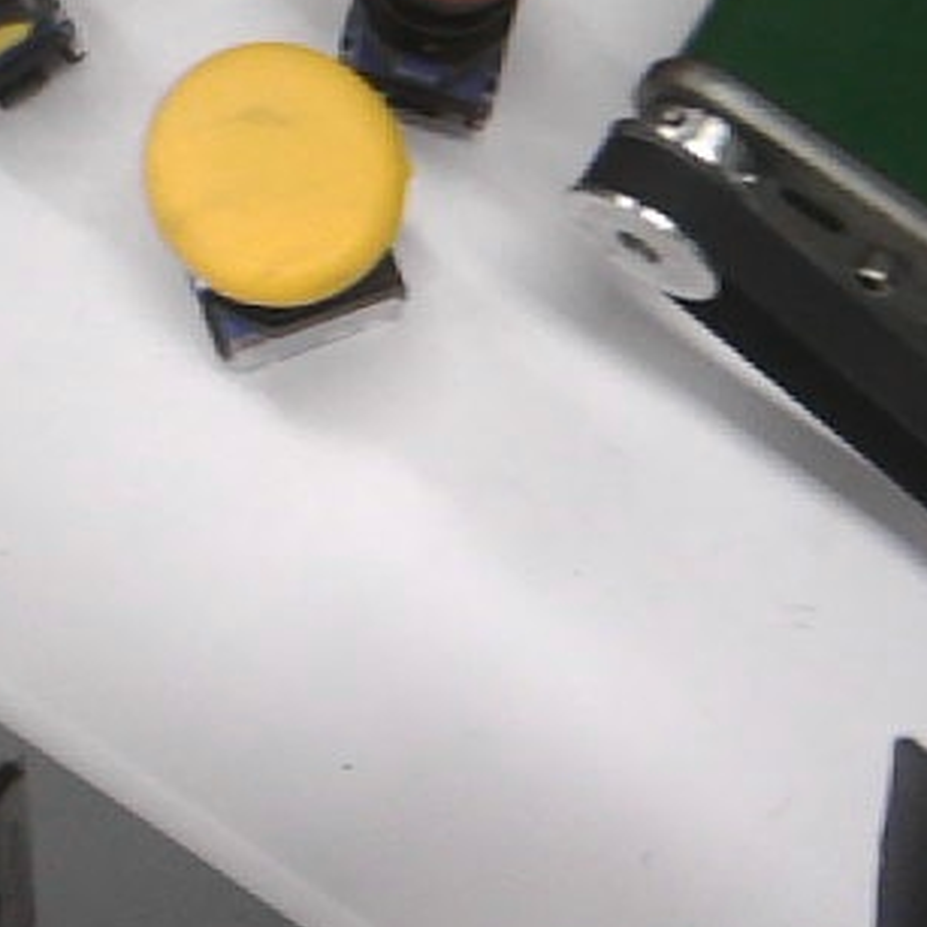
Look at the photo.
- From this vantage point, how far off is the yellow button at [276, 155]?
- Close to 21.3 cm.
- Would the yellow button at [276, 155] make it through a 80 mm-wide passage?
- Yes.
